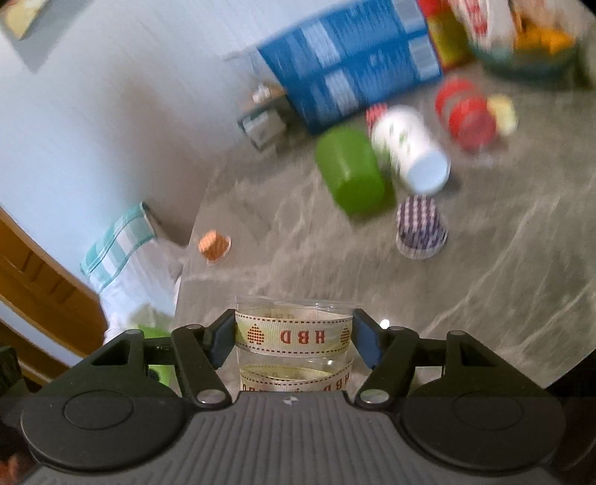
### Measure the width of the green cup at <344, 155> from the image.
Approximately 0.06m

